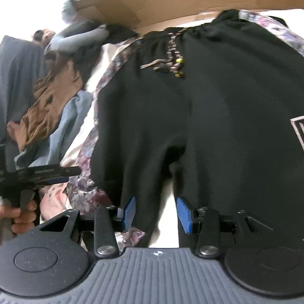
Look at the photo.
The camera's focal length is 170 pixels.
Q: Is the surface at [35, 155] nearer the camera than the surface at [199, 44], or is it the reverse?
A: surface at [199, 44]
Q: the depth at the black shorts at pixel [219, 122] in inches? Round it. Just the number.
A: 8
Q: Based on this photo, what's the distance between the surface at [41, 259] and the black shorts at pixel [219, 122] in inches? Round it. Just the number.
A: 9
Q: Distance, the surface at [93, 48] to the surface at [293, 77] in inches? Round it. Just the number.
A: 24
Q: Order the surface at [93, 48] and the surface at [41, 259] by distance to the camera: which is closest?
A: surface at [41, 259]
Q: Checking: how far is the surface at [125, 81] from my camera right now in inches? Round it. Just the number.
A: 15
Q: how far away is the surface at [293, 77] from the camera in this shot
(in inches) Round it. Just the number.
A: 6
